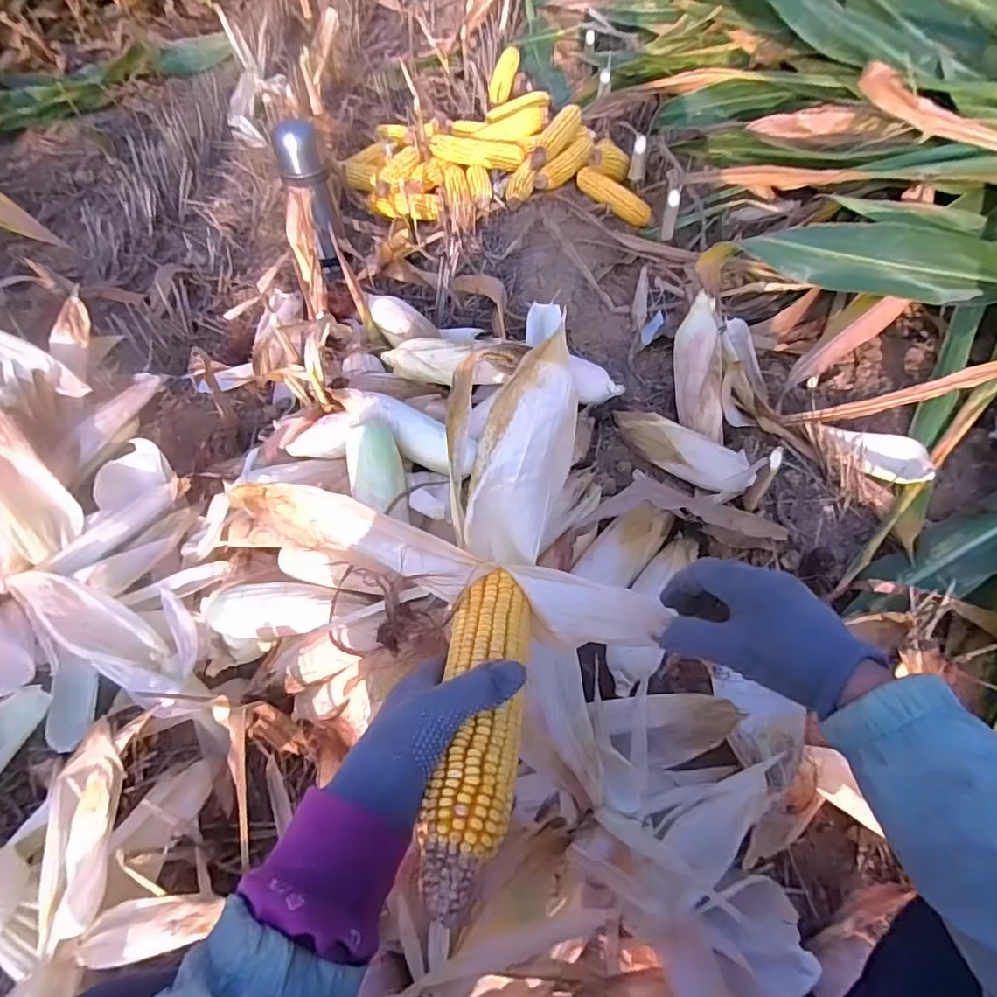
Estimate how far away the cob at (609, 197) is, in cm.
126.7
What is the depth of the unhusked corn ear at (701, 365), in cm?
88.2
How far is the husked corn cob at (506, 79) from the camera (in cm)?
155.6
